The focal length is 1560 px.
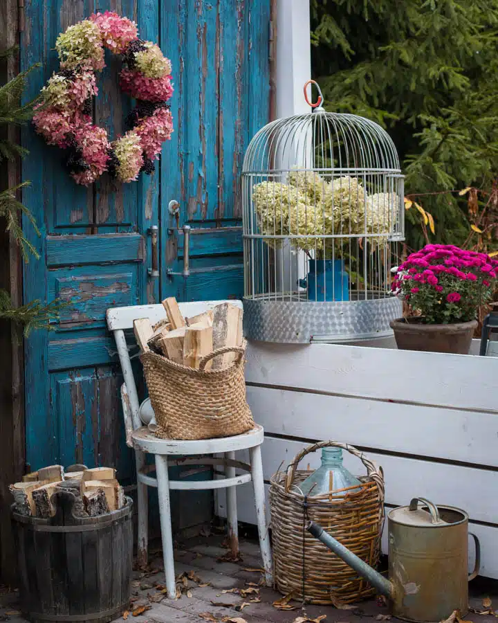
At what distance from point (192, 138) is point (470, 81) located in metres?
4.97

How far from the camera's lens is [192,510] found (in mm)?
7317

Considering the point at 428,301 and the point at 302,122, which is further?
the point at 302,122

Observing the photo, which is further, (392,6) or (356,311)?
(392,6)

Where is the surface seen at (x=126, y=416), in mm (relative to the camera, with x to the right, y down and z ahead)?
(-500, 429, 6394)

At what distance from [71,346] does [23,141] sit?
872mm

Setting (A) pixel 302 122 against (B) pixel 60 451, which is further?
(A) pixel 302 122

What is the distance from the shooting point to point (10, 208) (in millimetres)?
5526

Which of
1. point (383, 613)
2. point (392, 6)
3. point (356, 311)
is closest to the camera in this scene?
point (383, 613)

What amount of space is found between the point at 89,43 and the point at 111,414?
1.62 meters

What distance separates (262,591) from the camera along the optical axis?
6.02m

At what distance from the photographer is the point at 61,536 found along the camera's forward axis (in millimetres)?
5316

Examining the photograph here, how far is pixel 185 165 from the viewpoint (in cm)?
710

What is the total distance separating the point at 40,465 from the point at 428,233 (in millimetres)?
5309

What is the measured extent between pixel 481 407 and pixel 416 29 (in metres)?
6.39

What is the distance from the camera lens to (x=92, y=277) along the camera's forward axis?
6.40 metres

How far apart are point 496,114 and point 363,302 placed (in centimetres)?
427

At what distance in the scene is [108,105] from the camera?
6.45m

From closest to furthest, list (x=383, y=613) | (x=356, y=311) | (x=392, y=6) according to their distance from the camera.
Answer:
(x=383, y=613)
(x=356, y=311)
(x=392, y=6)

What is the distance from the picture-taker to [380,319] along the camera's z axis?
22.5ft

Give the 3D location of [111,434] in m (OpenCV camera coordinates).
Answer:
(-0.59, 0.52, 6.64)

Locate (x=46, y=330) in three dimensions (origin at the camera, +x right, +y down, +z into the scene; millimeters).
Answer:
(-795, 75, 6131)

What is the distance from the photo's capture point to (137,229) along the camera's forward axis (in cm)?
673
